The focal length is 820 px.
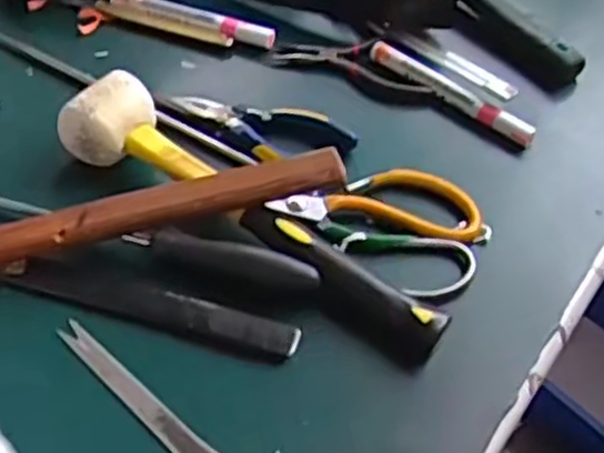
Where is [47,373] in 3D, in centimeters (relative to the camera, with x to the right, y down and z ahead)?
(-14.1, 8.1, 45.3)

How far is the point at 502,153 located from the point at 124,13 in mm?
319

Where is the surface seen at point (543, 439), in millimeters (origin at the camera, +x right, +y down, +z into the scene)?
(348, 306, 1205)

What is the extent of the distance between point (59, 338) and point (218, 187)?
0.126 metres

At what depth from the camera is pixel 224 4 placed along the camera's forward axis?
682mm

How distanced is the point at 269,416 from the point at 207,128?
0.226 m

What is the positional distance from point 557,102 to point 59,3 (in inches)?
16.33

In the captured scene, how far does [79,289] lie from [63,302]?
12 millimetres

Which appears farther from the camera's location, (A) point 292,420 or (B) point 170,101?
(B) point 170,101

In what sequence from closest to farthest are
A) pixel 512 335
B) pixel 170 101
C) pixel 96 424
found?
pixel 96 424
pixel 512 335
pixel 170 101

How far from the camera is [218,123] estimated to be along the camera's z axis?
0.577 metres

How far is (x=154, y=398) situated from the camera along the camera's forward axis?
1.476ft

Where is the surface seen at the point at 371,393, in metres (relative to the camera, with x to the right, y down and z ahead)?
(0.039, 0.093, 0.463)

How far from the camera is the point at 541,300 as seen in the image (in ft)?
1.697

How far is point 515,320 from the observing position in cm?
51.1

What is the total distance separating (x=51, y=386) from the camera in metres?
0.449

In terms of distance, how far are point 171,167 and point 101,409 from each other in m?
0.160

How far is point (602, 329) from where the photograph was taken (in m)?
1.345

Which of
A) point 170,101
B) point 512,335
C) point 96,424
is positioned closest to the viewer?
point 96,424

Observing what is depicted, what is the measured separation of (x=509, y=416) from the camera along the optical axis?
17.93 inches

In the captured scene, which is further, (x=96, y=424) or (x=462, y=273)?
(x=462, y=273)

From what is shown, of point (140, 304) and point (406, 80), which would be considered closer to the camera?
point (140, 304)

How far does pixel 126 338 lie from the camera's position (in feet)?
1.541
